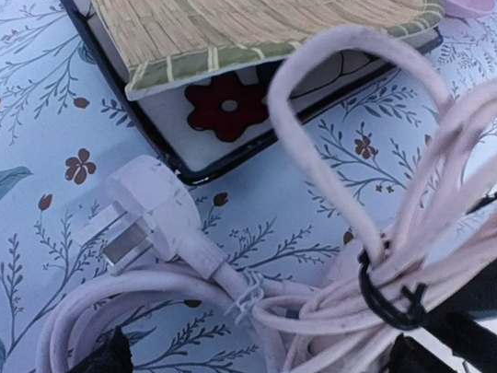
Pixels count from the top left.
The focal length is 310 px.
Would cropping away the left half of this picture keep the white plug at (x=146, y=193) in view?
no

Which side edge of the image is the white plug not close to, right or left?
right

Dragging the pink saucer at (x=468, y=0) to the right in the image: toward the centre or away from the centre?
away from the centre

